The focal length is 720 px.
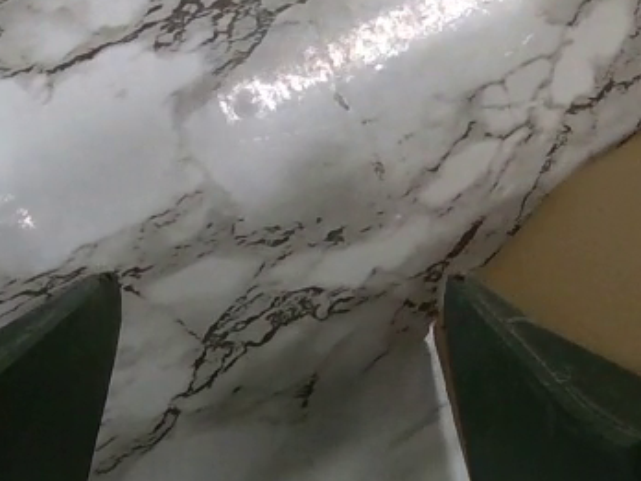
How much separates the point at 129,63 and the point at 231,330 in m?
0.062

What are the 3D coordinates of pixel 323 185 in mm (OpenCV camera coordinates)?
(1, -13, 165)

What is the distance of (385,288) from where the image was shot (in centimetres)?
17.1

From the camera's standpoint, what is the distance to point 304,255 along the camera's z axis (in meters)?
0.165

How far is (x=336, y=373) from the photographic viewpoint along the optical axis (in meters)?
0.169

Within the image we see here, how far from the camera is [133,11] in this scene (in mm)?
152

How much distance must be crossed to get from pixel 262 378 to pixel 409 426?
1.51 inches

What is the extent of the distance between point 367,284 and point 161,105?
0.203 ft

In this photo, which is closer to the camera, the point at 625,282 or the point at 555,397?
the point at 555,397

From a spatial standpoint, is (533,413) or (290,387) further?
(290,387)

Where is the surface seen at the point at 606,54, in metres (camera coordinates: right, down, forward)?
(0.074, -0.048, 0.183)

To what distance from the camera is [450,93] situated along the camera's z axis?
0.566 feet

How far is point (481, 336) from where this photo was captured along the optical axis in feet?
0.406

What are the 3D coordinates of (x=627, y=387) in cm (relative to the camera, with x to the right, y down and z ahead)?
(3.8, 1.8, 9.0)

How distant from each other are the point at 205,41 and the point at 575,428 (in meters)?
0.113

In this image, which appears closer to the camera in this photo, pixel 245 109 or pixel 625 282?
pixel 625 282

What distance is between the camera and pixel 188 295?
15.9 cm

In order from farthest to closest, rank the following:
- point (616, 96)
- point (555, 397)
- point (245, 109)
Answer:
point (616, 96) → point (245, 109) → point (555, 397)

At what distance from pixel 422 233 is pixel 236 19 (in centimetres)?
6.6

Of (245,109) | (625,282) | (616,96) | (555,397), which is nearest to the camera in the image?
(555,397)

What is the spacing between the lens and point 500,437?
0.113 m

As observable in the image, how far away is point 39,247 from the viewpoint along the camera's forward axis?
0.150 metres

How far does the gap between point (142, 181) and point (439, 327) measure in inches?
3.05
